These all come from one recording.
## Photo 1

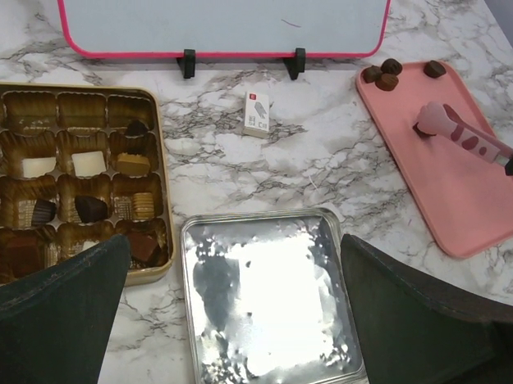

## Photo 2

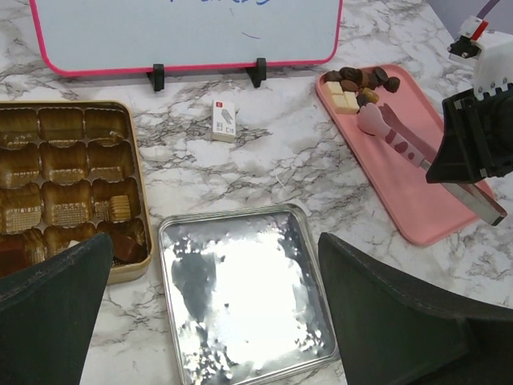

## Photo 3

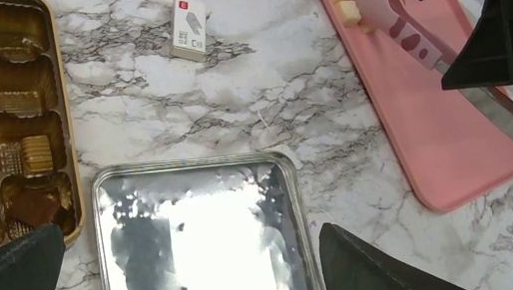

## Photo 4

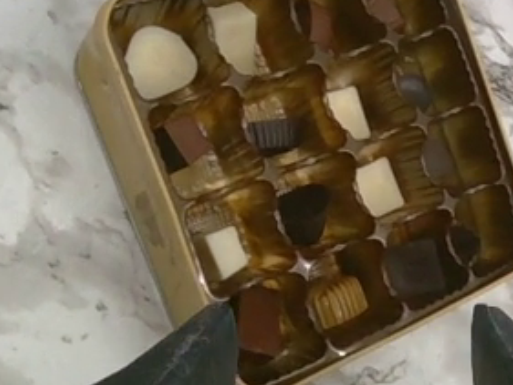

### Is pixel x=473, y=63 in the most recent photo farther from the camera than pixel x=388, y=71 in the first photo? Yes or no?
no

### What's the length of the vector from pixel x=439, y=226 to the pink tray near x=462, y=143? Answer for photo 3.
4.6 inches

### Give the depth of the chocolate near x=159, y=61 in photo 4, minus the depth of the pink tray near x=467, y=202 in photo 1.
-6.0 inches

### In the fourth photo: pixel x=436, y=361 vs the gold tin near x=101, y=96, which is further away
pixel x=436, y=361

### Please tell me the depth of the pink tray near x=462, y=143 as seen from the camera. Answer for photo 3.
21.2 inches

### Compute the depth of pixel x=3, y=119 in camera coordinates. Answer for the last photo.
14.5 inches

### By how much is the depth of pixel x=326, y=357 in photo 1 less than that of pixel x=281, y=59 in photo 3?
4.0 inches

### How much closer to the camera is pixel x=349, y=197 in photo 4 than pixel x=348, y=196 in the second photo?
4.4 inches

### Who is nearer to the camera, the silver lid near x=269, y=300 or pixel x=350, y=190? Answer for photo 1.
the silver lid near x=269, y=300

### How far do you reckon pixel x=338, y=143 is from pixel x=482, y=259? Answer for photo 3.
8.3 inches

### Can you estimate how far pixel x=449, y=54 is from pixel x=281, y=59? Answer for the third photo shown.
6.4 inches

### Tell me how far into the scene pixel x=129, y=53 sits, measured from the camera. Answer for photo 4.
13.9 inches

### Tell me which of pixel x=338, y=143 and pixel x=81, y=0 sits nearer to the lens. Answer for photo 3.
pixel x=81, y=0

